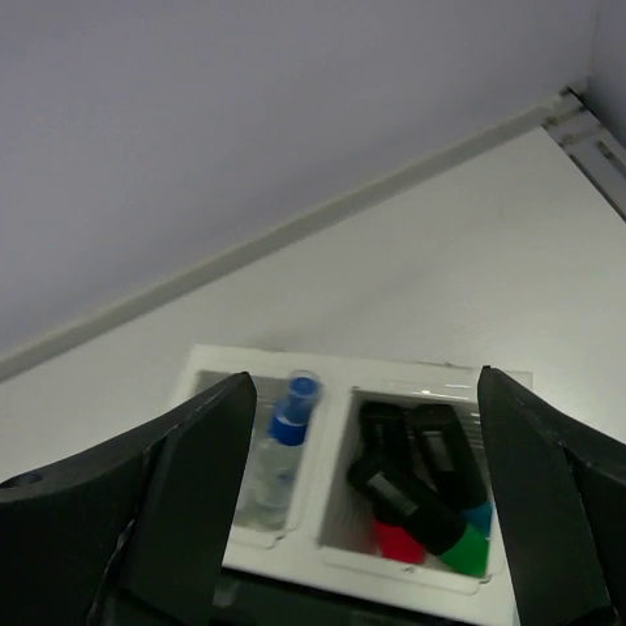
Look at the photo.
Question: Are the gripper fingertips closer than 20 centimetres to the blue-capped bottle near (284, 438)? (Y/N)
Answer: Y

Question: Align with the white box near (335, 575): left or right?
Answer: To reach the white box near (335, 575), the hand has to go left.

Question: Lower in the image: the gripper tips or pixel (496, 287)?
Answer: The gripper tips are lower in the image.

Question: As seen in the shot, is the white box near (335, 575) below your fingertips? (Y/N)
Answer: Y.

